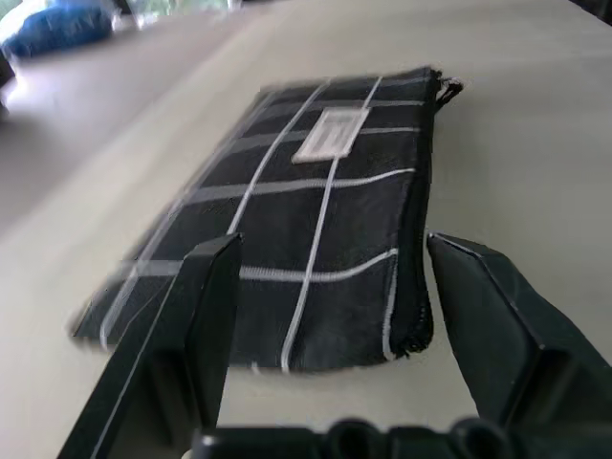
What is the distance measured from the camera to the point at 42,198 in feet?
0.750

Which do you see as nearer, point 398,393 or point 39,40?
point 398,393

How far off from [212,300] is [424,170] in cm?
11.8

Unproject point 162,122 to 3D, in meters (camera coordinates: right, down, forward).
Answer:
(-0.109, -0.086, 0.290)

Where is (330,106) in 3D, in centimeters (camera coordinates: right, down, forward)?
(1.6, -7.6, 22.4)

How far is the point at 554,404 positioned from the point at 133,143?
0.280 metres

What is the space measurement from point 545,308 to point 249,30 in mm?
511

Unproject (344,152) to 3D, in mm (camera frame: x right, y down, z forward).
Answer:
(19, -39, 179)

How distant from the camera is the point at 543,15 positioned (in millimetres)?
373

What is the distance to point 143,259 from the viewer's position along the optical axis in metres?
0.155

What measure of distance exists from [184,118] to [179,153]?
5.8 cm

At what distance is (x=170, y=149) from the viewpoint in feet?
0.831

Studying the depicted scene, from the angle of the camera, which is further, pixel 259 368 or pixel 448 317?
pixel 259 368

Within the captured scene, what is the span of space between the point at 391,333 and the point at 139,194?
17.2 centimetres

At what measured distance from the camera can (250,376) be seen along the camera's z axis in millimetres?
124

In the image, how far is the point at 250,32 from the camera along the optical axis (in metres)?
0.467

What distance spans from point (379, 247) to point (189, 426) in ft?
0.261

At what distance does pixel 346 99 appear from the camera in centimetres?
22.7

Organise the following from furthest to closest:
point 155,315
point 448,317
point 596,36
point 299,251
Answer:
1. point 596,36
2. point 299,251
3. point 448,317
4. point 155,315

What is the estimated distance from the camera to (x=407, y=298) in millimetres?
106

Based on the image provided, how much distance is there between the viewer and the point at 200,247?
83mm

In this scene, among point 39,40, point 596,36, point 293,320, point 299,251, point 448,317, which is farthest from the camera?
point 39,40

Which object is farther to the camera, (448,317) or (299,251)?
(299,251)
